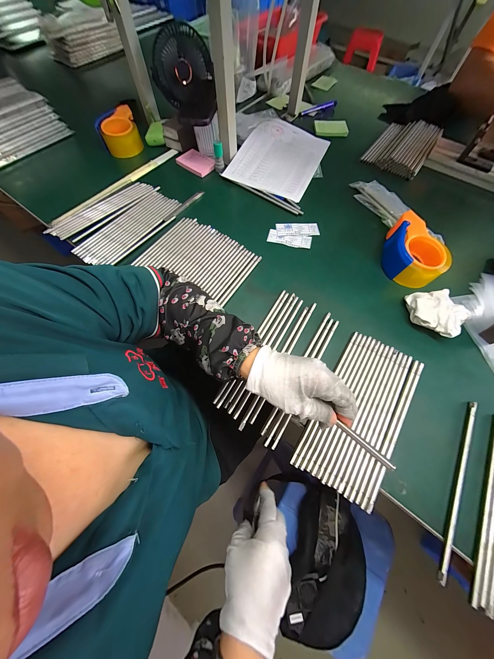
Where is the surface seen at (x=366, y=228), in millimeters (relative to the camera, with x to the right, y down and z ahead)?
(277, -235, 498)

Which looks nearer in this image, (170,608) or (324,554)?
(324,554)

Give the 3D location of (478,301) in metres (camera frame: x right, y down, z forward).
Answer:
(0.454, -0.054, 0.420)

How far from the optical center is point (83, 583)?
12.3 centimetres

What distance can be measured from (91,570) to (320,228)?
1.942ft

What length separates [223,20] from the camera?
1.272 feet

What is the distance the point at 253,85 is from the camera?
0.707 m

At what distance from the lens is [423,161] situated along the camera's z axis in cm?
56.9

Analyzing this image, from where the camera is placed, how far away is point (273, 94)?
2.389ft

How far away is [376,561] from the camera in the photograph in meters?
0.484

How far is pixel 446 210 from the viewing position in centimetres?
58.4

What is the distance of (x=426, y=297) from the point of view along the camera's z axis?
0.388 m

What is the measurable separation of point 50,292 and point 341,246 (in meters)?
0.506

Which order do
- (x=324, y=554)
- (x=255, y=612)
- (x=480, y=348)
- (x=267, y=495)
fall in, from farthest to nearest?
(x=324, y=554), (x=480, y=348), (x=267, y=495), (x=255, y=612)

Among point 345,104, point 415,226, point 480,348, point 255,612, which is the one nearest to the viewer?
point 255,612

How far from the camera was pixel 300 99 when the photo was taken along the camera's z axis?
0.669 meters

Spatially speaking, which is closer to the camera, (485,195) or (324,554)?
(324,554)

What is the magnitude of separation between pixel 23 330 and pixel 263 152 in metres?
0.679

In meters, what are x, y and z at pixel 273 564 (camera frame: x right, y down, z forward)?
(0.029, 0.262, 0.239)

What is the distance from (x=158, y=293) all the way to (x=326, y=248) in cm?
37.2

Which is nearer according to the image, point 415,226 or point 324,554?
point 415,226

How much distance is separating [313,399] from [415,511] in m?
0.238

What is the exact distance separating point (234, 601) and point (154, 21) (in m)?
1.917
